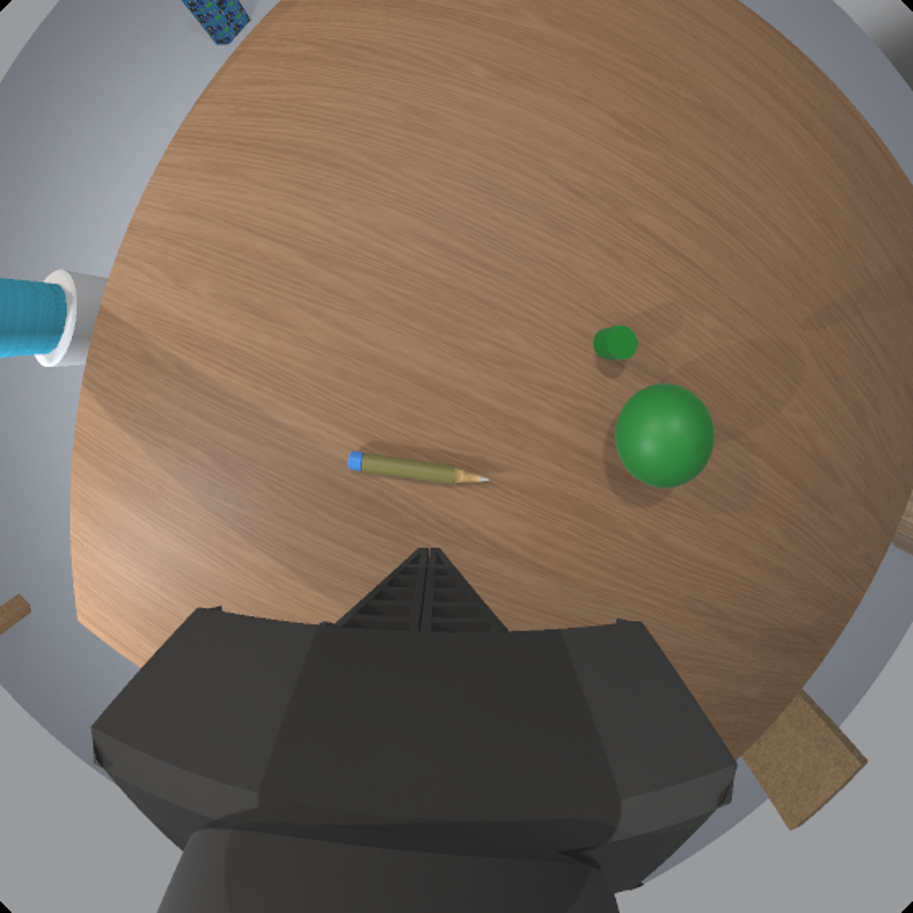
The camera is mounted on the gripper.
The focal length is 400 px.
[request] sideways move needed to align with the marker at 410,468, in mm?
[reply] left: 18 millimetres
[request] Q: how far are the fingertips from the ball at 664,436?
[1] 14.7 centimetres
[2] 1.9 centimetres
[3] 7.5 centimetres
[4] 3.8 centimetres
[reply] 1
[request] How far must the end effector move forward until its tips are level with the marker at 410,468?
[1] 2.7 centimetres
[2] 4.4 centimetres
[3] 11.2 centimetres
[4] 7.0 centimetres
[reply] 3
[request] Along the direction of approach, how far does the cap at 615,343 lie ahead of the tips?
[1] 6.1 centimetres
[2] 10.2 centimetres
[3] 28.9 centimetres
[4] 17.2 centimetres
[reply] 2
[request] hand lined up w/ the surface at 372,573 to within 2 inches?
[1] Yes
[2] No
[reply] 2
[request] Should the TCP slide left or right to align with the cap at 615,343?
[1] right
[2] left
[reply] 1
